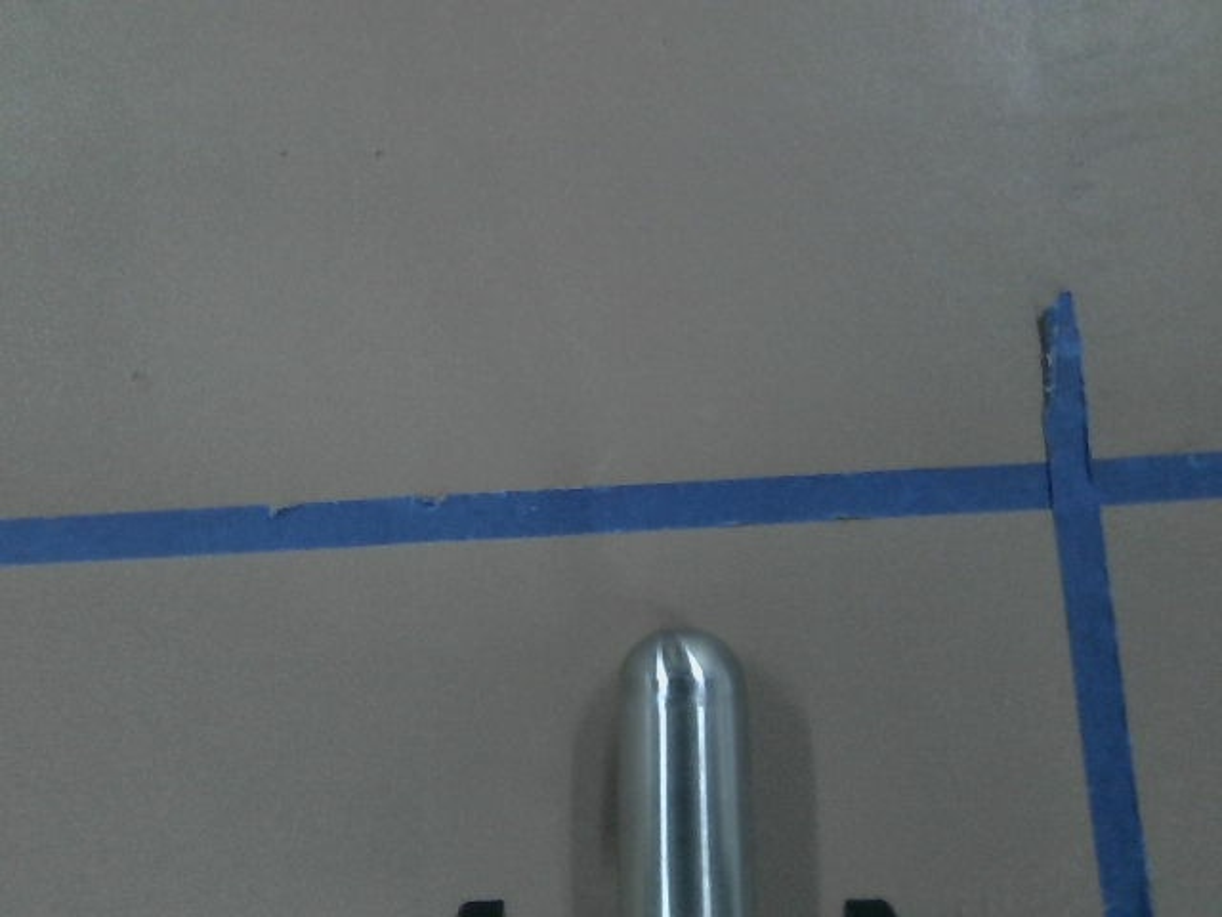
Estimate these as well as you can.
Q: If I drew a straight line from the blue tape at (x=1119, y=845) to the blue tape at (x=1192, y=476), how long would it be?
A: 77 millimetres.
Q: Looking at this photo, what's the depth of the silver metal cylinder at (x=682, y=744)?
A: 173 millimetres.
